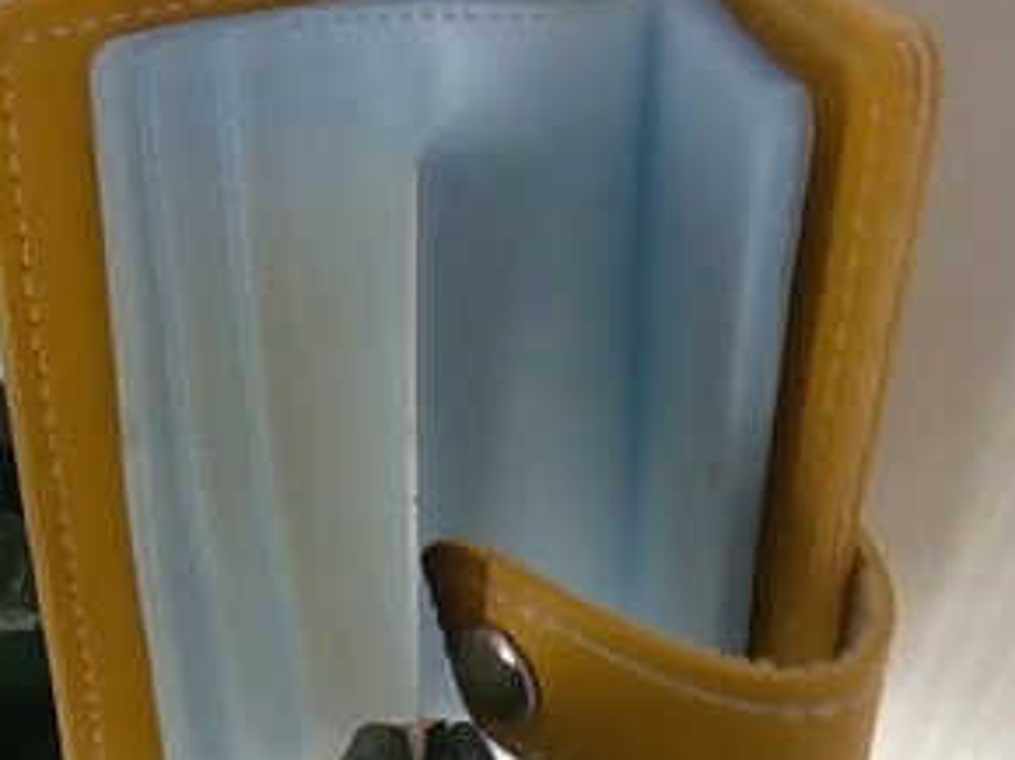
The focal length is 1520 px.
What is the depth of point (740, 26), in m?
0.127
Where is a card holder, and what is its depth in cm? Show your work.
Pixel: (446, 190)
Endpoints: (10, 404), (861, 474)
Apparent size = √((861 - 10)² + (474 - 404)²) = 854 px
Actual size ≈ 7.6 cm
Depth = focal length × actual size / apparent size = 1520 × 7.6 / 854 = 13.5 cm
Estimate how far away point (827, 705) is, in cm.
12.6
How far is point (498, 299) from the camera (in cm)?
14.0
